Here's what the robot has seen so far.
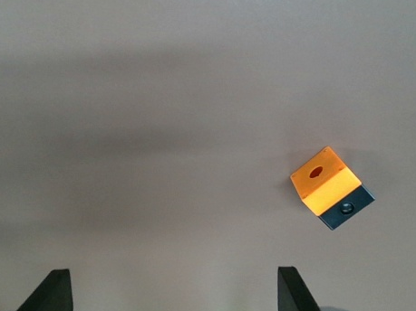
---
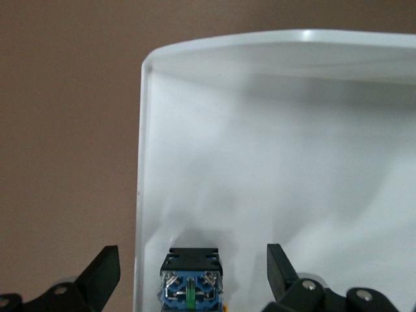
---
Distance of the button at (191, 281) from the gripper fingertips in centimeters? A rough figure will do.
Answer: 3 cm
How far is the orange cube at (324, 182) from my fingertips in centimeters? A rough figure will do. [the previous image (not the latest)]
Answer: 32 cm
